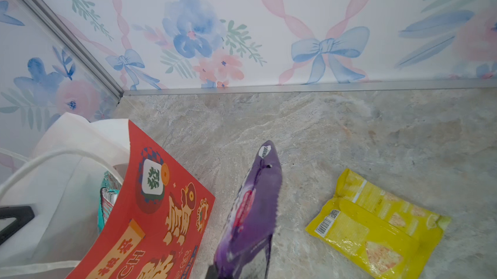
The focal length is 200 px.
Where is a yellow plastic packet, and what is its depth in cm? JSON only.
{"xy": [386, 234], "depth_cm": 28.8}
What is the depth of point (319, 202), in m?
0.363
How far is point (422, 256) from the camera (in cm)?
27.6
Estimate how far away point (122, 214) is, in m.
0.174
